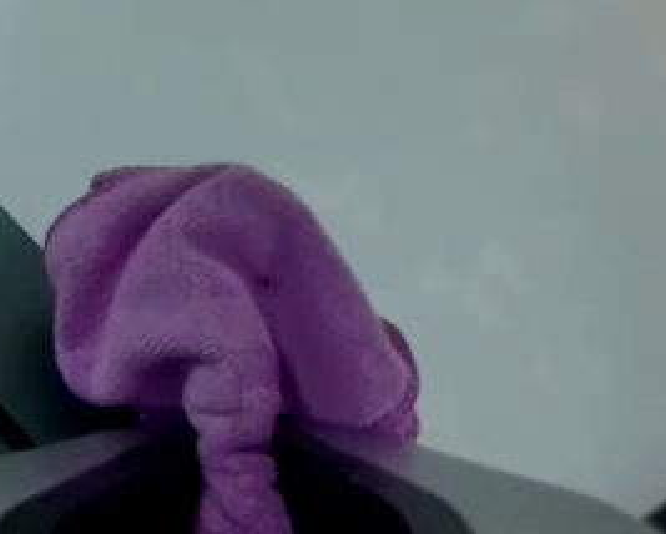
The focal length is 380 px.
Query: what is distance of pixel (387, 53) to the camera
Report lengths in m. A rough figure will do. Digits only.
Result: 0.12
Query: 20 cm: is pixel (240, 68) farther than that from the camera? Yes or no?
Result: no
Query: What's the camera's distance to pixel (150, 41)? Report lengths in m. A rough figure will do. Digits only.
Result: 0.11
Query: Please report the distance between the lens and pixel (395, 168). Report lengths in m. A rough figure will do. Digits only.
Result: 0.12
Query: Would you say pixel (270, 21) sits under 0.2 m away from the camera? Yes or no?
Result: yes
